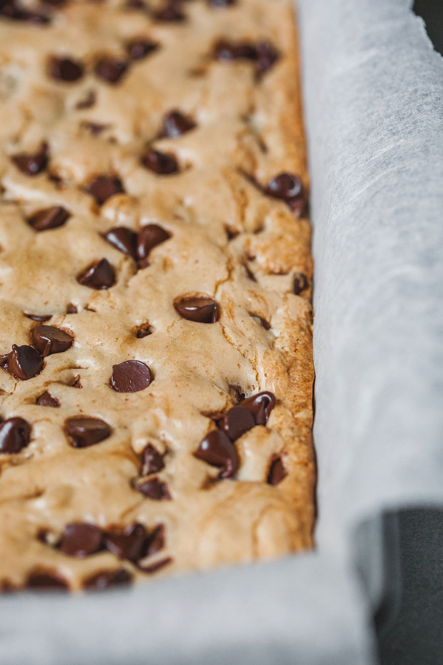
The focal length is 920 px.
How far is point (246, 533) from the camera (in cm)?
21.5
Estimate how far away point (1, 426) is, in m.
0.234
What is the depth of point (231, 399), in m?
0.250
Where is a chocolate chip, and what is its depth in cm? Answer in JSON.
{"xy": [107, 580], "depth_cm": 20.6}
